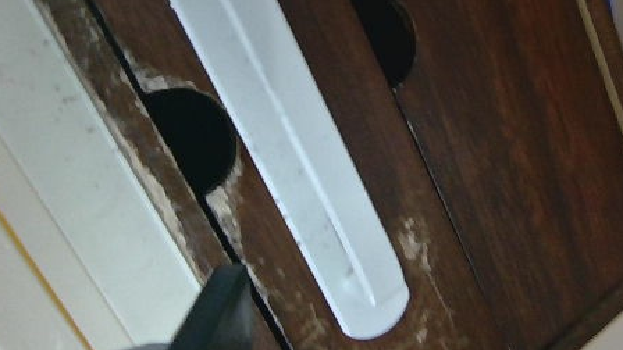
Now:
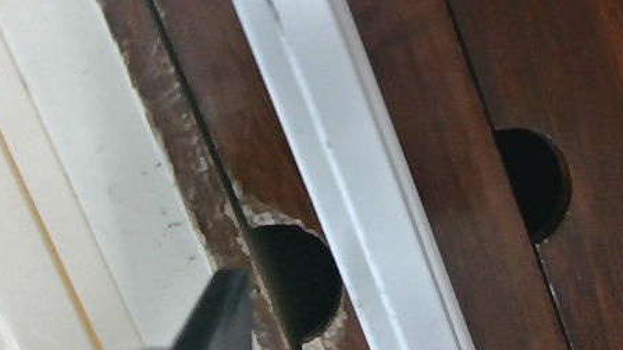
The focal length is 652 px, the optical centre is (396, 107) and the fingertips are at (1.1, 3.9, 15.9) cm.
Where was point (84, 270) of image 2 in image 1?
out of view
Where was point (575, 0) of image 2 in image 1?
out of view
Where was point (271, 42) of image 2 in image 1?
out of view
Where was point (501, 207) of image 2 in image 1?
[363, 58]
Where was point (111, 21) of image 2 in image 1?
out of view
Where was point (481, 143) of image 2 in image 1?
[341, 4]
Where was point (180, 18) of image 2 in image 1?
out of view
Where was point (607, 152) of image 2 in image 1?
[439, 7]
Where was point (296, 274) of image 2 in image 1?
[194, 132]
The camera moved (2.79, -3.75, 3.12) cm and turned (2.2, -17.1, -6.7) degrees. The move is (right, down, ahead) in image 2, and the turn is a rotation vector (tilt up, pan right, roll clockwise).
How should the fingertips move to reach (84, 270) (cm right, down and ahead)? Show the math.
Match in image 1: out of view, so can't triangulate
Depth: about 19.0 cm
Right of the camera = (x - centre x) * depth / focal length = (84 - 396) * 19.0 / 652 = -9.1 cm
Down from the camera = (y - centre y) * depth / focal length = (270 - 107) * 19.0 / 652 = 4.8 cm
From the fingertips = (right, down, depth) - fingertips = (-9.1, 4.8, 19.0) - (1.1, 3.9, 15.9) = (-10.2, 0.9, 3.1) cm
Is that point where the fingertips would close? no
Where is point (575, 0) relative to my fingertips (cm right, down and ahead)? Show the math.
Match in image 1: out of view, so can't triangulate
Depth: about 20.2 cm
Right of the camera = (x - centre x) * depth / focal length = (575 - 396) * 20.2 / 652 = 5.5 cm
Down from the camera = (y - centre y) * depth / focal length = (0 - 107) * 20.2 / 652 = -3.3 cm
From the fingertips = (right, down, depth) - fingertips = (5.5, -3.3, 20.2) - (1.1, 3.9, 15.9) = (4.4, -7.2, 4.3) cm
Is that point where the fingertips would close? no
